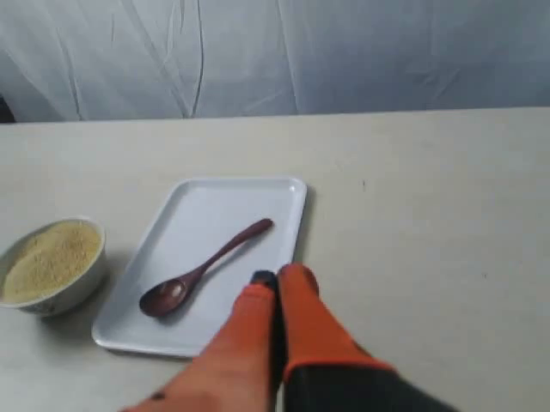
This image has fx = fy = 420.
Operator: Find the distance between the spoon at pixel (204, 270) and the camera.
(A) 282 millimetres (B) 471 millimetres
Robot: (B) 471 millimetres
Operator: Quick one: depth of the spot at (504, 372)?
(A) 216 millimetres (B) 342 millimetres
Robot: (B) 342 millimetres
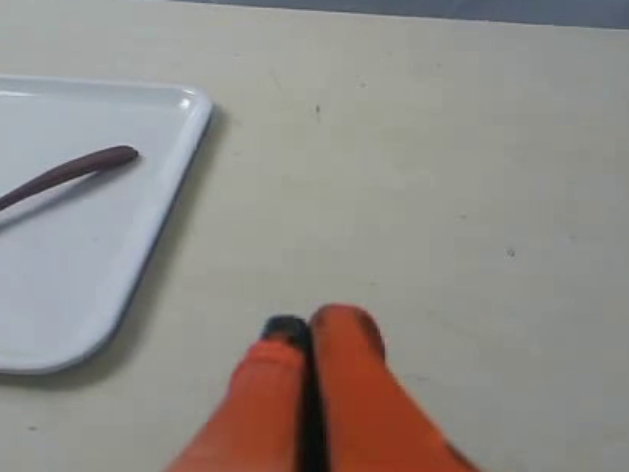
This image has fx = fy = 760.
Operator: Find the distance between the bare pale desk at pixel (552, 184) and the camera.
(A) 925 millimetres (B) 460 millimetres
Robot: (B) 460 millimetres
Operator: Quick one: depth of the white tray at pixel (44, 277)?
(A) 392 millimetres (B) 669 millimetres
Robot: (A) 392 millimetres
